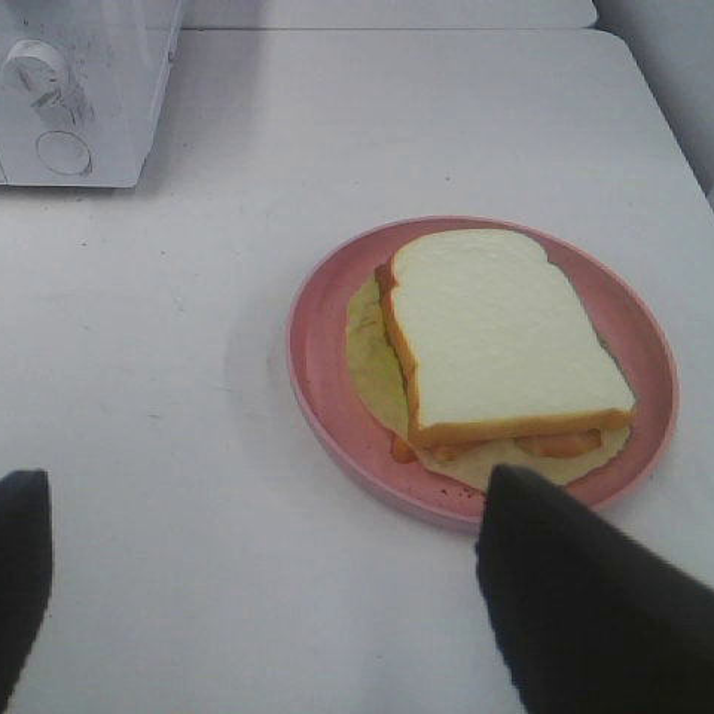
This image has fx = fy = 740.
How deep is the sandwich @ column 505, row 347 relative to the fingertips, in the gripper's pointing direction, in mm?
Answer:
251 millimeters
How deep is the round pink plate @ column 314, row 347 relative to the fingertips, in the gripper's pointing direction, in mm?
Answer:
300 millimeters
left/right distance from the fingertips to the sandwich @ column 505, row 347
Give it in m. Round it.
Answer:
right 0.13 meters
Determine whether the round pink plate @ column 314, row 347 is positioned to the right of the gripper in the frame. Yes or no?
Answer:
yes
